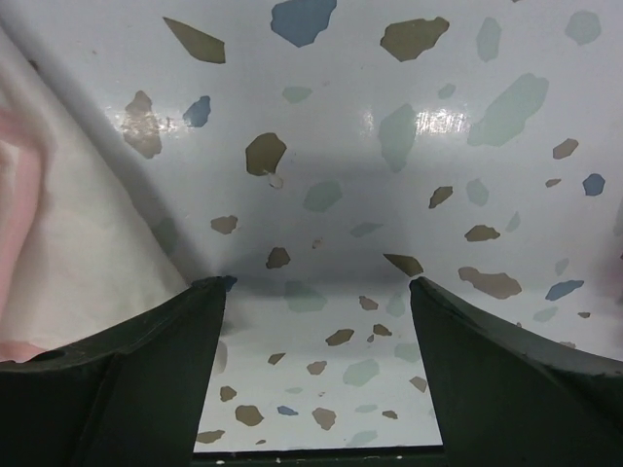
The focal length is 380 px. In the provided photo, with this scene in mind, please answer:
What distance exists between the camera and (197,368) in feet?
0.38

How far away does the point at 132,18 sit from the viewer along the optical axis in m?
0.10

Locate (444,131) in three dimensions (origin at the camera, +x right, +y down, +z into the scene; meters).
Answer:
(0.041, -0.035, 0.126)

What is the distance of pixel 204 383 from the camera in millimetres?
125

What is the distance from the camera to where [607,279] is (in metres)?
0.16

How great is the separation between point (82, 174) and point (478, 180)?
0.434ft

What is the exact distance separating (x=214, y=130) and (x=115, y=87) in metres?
0.03

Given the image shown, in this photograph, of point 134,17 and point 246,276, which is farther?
point 246,276

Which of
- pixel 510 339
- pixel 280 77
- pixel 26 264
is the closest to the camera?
pixel 510 339

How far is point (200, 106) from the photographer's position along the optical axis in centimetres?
11.9

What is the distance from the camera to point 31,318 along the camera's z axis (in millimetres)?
153

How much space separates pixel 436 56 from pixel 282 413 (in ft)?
0.60

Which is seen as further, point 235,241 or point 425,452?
point 425,452

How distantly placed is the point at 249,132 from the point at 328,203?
3.7cm

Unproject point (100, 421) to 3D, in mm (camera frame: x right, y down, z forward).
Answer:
(-38, 32, 67)

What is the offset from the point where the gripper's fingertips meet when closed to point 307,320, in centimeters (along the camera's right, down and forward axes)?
(-0.4, 1.8, 1.9)

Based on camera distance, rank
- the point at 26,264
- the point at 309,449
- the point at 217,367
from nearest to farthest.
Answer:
1. the point at 26,264
2. the point at 217,367
3. the point at 309,449

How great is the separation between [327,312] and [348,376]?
4.4 cm

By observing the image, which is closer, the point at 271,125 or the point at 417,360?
the point at 271,125

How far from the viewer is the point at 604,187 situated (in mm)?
138

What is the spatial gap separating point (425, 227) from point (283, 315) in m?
0.07

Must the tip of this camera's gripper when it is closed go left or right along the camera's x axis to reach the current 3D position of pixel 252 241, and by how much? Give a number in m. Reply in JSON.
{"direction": "left", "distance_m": 0.024}

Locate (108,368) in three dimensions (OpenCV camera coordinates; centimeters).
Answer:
(-3.8, 2.4, 6.9)

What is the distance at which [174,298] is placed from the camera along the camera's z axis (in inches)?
4.56

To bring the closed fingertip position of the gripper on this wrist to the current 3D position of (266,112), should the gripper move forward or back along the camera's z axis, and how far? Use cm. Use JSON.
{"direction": "back", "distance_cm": 2.9}

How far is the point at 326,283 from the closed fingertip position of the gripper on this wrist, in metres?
0.01

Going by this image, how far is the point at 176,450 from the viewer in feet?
0.33
